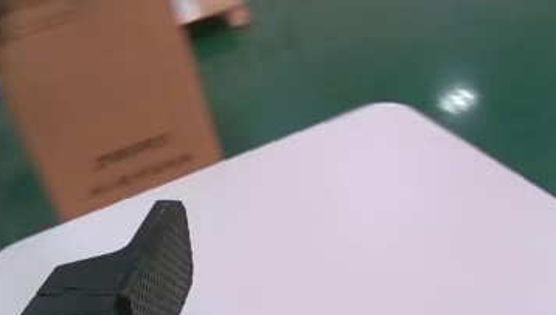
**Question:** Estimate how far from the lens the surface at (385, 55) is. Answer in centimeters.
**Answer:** 287.7 cm

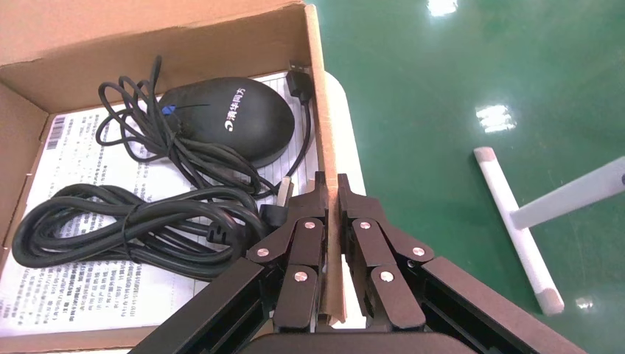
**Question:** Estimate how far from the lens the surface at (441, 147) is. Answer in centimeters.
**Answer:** 108.4 cm

